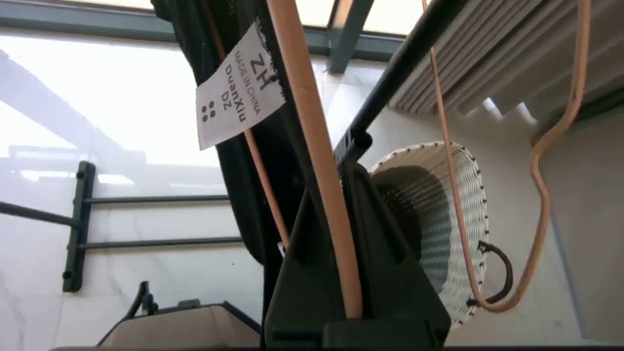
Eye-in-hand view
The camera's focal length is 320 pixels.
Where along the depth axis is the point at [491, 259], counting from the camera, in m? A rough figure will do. 1.50 metres
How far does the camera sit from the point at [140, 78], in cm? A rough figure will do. 141 centimetres
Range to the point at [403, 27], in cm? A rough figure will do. 152 centimetres
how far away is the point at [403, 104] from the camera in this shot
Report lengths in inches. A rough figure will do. 61 inches
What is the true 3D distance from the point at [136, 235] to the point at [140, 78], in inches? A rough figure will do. 28 inches
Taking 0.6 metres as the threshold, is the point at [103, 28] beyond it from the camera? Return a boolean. true
